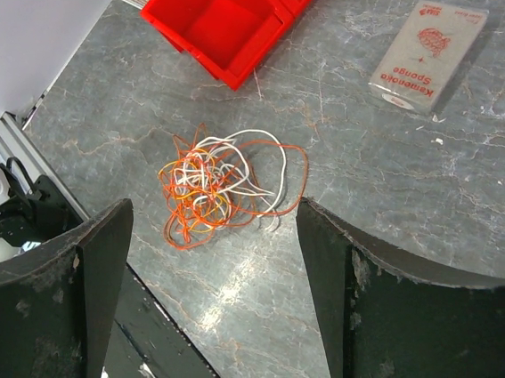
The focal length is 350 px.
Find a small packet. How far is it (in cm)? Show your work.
Position in the image: (425, 55)
Opposite edges: (394, 104), (455, 6)
Apparent size = sqrt((455 - 394)^2 + (104 - 6)^2) = 115 px
Real size: about 11.4 cm
Depth = focal length * real size / apparent size = 350 * 11.4 / 115 = 34.7 cm
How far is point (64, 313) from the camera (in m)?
0.084
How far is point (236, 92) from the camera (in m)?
0.481
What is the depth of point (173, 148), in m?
0.504
